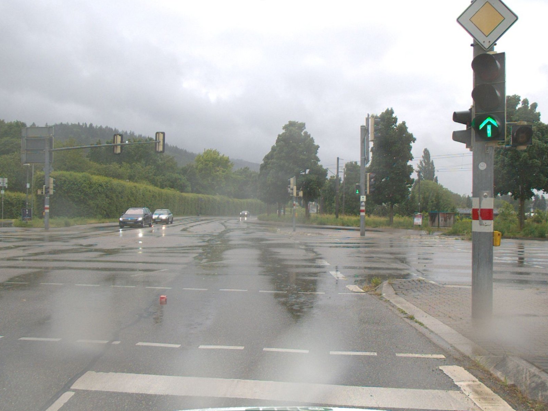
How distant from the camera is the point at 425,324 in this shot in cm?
731

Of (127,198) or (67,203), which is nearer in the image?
(67,203)

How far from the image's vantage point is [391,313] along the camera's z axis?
26.0 ft

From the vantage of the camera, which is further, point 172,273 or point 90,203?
point 90,203

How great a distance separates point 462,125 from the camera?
306 inches

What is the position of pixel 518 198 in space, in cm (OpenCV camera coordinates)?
(1795, -47, 4105)

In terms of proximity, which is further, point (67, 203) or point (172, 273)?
point (67, 203)

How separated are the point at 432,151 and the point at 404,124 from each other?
38.6 m

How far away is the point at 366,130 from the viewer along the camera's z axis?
29.2 metres

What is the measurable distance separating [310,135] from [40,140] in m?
25.1

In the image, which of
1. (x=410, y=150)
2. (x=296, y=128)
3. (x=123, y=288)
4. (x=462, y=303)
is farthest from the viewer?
(x=296, y=128)

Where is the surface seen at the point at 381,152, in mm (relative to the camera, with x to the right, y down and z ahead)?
(8891, -4189, 46157)

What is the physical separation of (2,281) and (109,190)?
4331cm

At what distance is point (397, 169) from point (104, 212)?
89.1 ft

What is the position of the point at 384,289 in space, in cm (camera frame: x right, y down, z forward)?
(197, 143, 998)

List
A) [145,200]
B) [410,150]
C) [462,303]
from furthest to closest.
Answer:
[145,200] → [410,150] → [462,303]

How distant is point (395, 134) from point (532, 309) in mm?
38062

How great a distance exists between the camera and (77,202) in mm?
48855

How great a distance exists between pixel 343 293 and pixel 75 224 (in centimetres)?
3530

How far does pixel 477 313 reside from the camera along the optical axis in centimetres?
774

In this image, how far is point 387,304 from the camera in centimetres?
870

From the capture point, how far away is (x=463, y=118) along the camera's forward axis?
26.2ft

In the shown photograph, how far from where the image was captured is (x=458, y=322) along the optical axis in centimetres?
757
